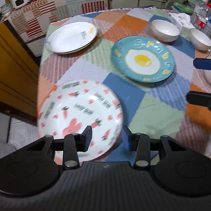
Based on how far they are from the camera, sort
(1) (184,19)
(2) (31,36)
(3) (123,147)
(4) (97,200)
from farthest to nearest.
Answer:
(2) (31,36)
(1) (184,19)
(3) (123,147)
(4) (97,200)

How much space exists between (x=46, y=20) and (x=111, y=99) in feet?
4.405

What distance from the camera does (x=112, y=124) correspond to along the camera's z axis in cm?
27.3

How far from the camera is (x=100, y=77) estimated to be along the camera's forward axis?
34.2cm

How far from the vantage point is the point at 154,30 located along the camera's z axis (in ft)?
1.149

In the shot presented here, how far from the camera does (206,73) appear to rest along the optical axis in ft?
0.937

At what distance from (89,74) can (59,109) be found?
0.134 m

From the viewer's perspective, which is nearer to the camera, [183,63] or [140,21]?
[183,63]

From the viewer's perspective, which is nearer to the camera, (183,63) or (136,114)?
(136,114)

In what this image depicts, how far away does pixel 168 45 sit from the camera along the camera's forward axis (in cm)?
38.4

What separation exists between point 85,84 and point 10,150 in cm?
126.6

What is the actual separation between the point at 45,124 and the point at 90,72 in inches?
7.78

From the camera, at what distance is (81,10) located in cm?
100.6

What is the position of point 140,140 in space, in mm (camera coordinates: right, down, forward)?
(27, 28, 90)

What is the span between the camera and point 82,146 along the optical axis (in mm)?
101

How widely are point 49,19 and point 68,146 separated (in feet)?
4.789

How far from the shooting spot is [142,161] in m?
0.063

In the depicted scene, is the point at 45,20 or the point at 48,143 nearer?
the point at 48,143

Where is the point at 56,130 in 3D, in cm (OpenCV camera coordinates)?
(-12.3, 6.2, 28.1)

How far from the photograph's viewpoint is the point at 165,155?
66 millimetres

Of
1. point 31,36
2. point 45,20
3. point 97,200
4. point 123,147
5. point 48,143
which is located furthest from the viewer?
point 31,36

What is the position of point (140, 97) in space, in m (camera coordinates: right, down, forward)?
(0.094, -0.020, 0.311)

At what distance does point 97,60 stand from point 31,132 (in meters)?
1.100
